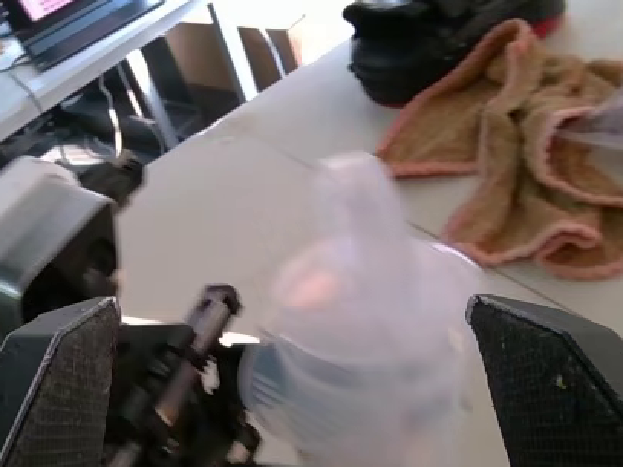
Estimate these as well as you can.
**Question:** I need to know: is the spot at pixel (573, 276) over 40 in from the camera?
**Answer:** no

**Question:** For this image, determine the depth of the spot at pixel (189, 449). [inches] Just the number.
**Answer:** 7

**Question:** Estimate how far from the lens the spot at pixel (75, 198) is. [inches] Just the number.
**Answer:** 6

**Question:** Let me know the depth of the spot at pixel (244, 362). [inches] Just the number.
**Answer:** 7

